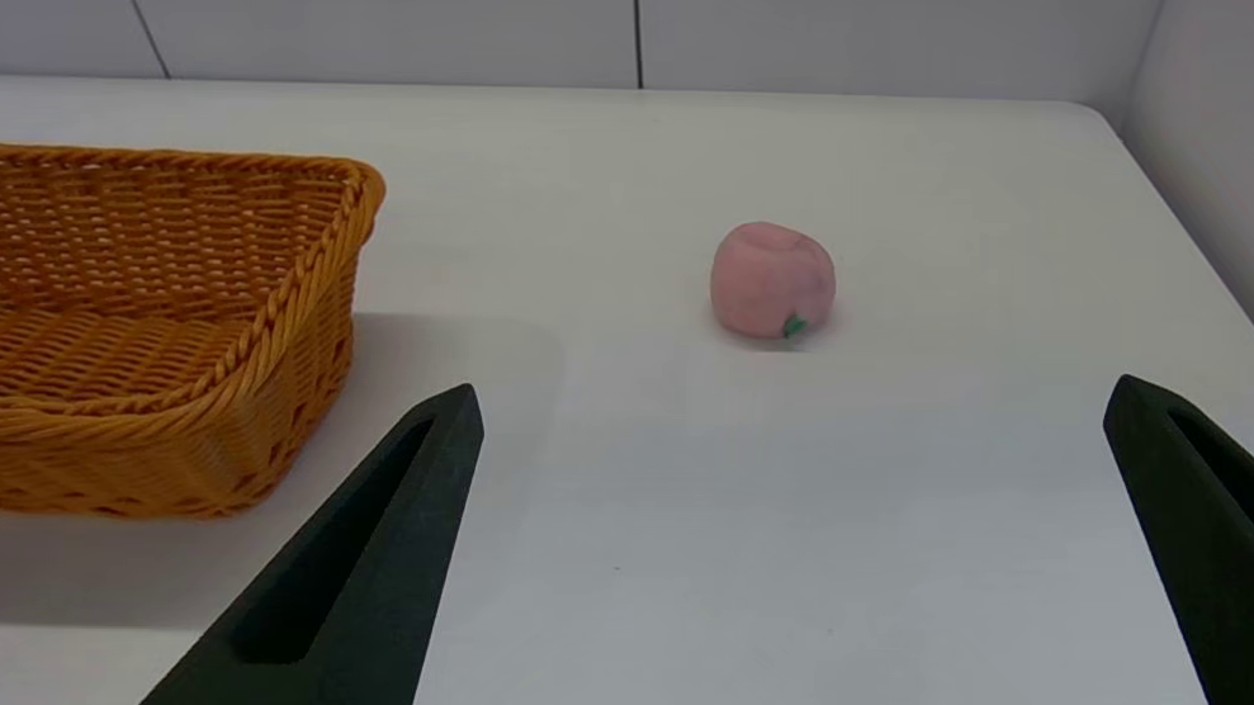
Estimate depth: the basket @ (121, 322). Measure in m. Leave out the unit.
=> 0.407
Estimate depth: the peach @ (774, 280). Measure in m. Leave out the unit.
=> 0.387
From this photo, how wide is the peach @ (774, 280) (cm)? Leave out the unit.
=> 6.2
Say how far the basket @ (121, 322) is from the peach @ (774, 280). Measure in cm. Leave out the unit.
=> 32.6
